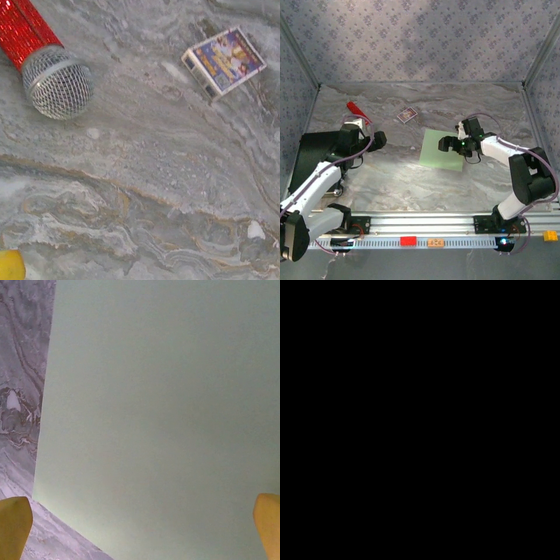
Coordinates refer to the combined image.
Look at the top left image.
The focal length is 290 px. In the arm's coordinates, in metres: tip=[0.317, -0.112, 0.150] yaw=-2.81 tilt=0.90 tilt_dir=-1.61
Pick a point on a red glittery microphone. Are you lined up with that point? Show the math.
Red glittery microphone: at (34, 48)
Going straight down, the gripper lands at: (89, 267)
Offset right in the image ≈ -0.060 m
Offset up in the image ≈ 0.143 m
Image right, in the arm's axes = (cos(yaw), sin(yaw)) = (cos(-2.81), sin(-2.81)) = (-0.946, -0.326)
Image up, in the arm's axes = (-sin(yaw), cos(yaw)) = (0.326, -0.946)
Move = offset right × image right + offset up × image up = -0.060 × (-0.946, -0.326) + 0.143 × (0.326, -0.946) = (0.103, -0.116) m
Target = tip + move = (0.317, -0.112) + (0.103, -0.116) = (0.420, -0.228) m
Distance to move = √(0.103² + (-0.116)²) = 0.155 m
Lined up (within 0.02 m)? 0.155 ≥ 0.02, so no
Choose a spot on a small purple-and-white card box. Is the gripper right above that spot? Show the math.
Small purple-and-white card box: at (223, 61)
Going straight down, the gripper lands at: (89, 267)
Offset right in the image ≈ 0.119 m
Offset up in the image ≈ 0.208 m
Image right, in the arm's axes = (cos(yaw), sin(yaw)) = (cos(-2.81), sin(-2.81)) = (-0.946, -0.326)
Image up, in the arm's axes = (-sin(yaw), cos(yaw)) = (0.326, -0.946)
Move = offset right × image right + offset up × image up = 0.119 × (-0.946, -0.326) + 0.208 × (0.326, -0.946) = (-0.045, -0.236) m
Target = tip + move = (0.317, -0.112) + (-0.045, -0.236) = (0.272, -0.348) m
Distance to move = √((-0.045)² + (-0.236)²) = 0.240 m
Lined up (within 0.02 m)? 0.240 ≥ 0.02, so no
